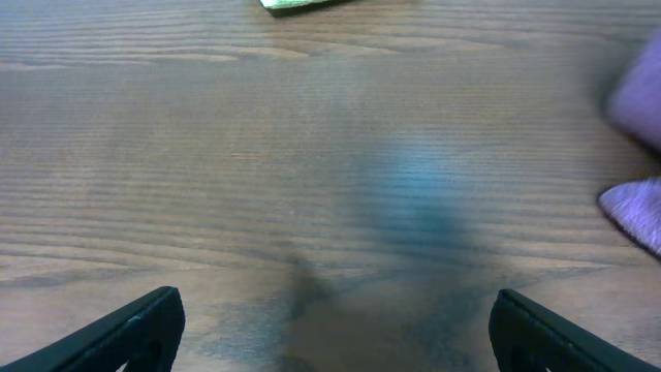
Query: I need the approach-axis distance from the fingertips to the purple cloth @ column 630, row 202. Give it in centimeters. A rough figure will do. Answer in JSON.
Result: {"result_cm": 10}
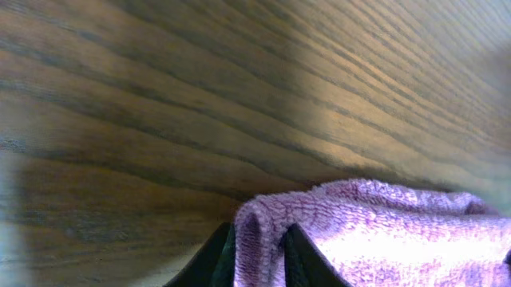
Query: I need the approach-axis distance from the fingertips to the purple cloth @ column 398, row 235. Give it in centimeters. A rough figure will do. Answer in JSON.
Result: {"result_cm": 3}
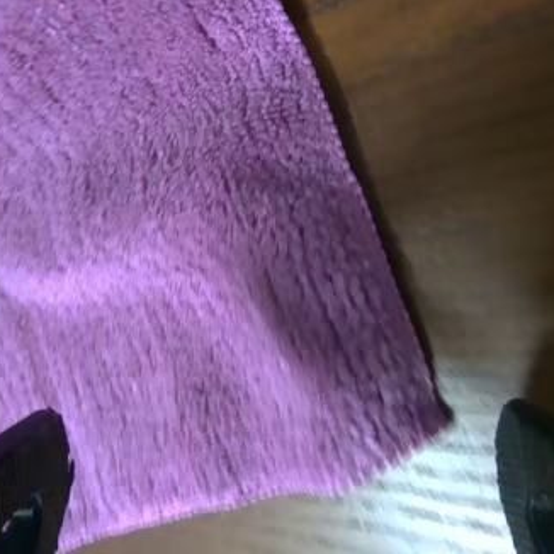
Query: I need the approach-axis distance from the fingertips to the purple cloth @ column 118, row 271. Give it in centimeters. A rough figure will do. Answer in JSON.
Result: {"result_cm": 6}
